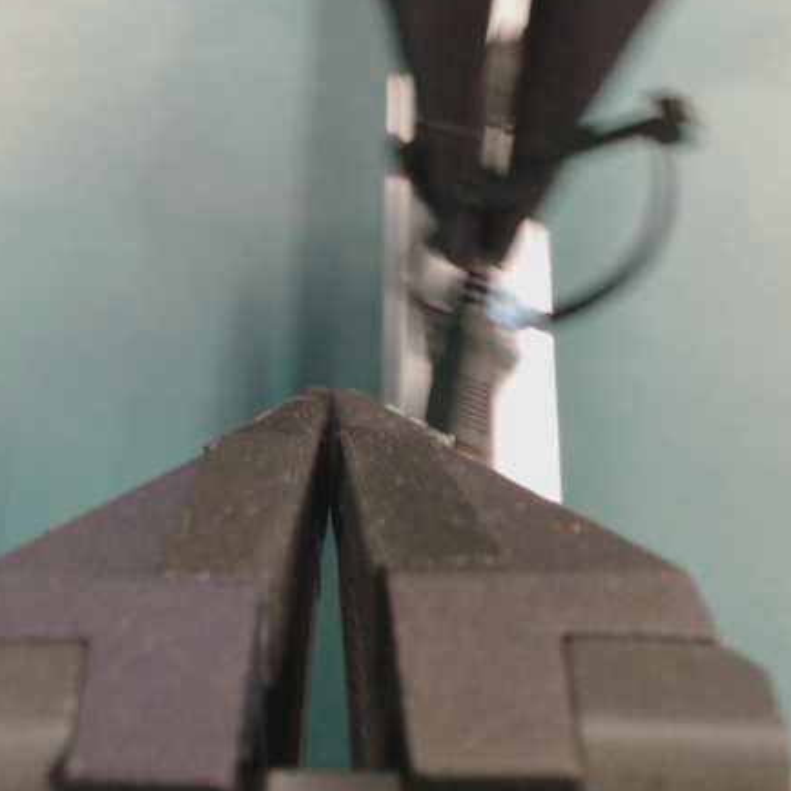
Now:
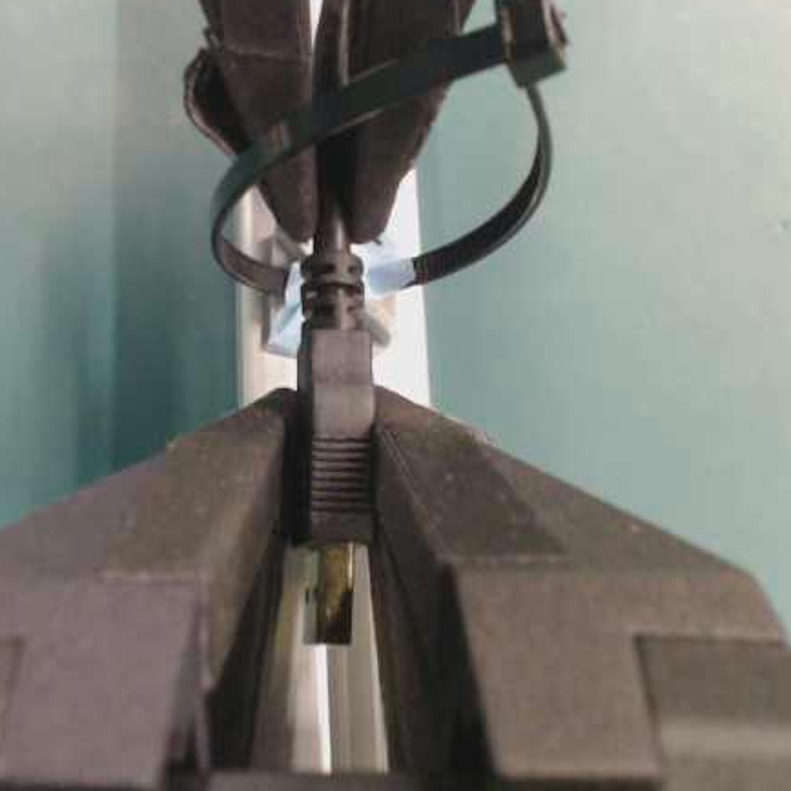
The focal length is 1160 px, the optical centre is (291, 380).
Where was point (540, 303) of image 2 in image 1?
[626, 376]
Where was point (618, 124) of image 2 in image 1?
[688, 247]
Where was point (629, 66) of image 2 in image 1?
[696, 204]
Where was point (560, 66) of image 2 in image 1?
[681, 136]
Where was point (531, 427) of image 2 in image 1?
[619, 469]
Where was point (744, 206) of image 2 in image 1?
[789, 315]
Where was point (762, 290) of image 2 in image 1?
out of view
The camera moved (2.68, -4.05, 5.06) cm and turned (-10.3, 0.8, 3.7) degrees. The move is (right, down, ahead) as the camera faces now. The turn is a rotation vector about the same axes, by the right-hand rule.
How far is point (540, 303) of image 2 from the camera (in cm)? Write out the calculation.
Match in image 1: (626, 376)
Lens distortion: small
Without the rotation = (626, 376) rotated by (10.3, -0.8, -3.7) degrees = (607, 144)
Parallax in y = 144 − 303 = -159 px
Pixels from centre = 144 − 380 = -236 px
Depth = (focal length × move down − pixels from centre × move ahead) / parallax = (1160 × (-4.05) − (-236) × 5.06) / (-159) = (-4698 − (-1194.16)) / (-159) = -3503.84 / (-159) = 22.0 cm
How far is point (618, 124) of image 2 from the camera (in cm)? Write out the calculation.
Match in image 1: (688, 247)
Lens distortion: small
Without the rotation = (688, 247) rotated by (10.3, -0.8, -3.7) degrees = (669, 4)
Parallax in y = 4 − 124 = -120 px
Pixels from centre = 4 − 380 = -376 px
Depth = (focal length × move down − pixels from centre × move ahead) / parallax = (1160 × (-4.05) − (-376) × 5.06) / (-120) = (-4698 − (-1902.56)) / (-120) = -2795.44 / (-120) = 23.3 cm
